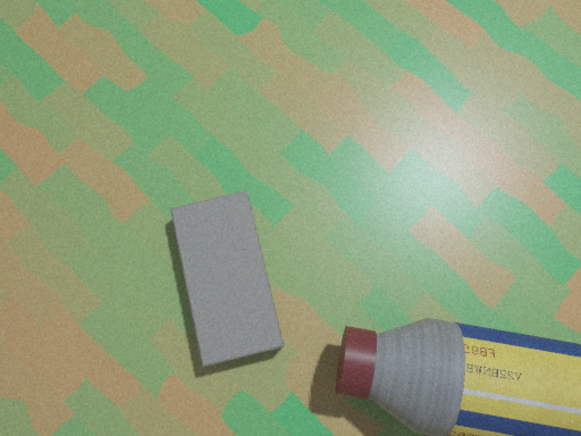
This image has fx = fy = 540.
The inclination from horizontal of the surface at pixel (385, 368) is 27 deg.
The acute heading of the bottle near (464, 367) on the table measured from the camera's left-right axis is 10 deg.
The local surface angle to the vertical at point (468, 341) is 46 deg.
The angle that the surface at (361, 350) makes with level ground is 23 deg.
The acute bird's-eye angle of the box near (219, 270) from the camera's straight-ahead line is 11 deg.
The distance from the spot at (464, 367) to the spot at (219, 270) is 4.6 inches.
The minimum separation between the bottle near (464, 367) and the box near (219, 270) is 1.0 inches.
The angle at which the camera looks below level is 78 deg.
